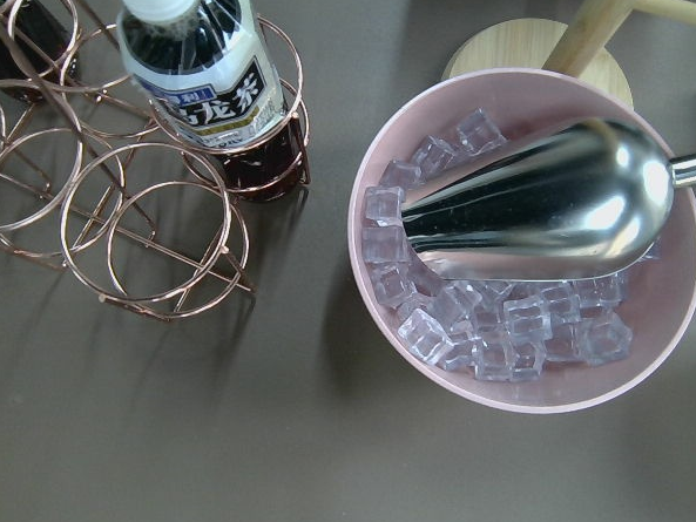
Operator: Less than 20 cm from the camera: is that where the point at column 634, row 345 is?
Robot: no
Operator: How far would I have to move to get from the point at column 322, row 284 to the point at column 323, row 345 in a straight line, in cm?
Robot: roughly 4.4 cm
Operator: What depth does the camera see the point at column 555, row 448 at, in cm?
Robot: roughly 37.0 cm
